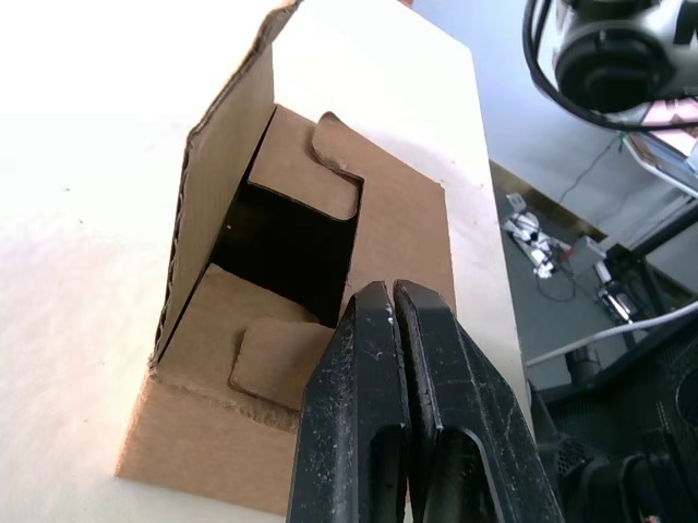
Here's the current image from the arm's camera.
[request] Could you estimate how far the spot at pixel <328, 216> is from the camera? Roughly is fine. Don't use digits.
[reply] five inches
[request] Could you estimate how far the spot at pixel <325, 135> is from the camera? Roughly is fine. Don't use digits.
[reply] five inches
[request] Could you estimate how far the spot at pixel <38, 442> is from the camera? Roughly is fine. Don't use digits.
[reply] four inches
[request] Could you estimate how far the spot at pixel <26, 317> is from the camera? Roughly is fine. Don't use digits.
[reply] five inches
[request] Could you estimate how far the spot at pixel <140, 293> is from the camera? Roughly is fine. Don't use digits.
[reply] six inches
